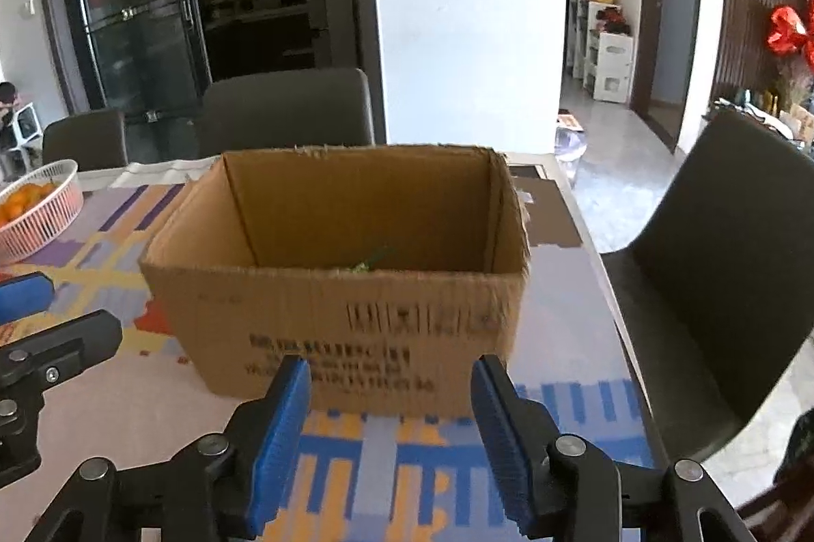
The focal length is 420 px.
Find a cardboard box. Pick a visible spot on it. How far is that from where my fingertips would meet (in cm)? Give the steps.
Where the fingertips would meet: pixel (394, 367), depth ≈ 12.9 cm
Cardboard box: pixel (249, 276), depth ≈ 21.6 cm
Ahead = object depth − fingertip depth = 21.6 − 12.9 = 8.7 cm
Right of the fingertips ≈ -7.6 cm
Down from the fingertips ≈ -2.3 cm
Total distance = √(ahead² + right² + down²) = √(8.7² + (-7.6)² + (-2.3)²) = 11.8 cm
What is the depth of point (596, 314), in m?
0.366
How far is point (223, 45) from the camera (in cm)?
312.4
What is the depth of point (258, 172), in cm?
34.2
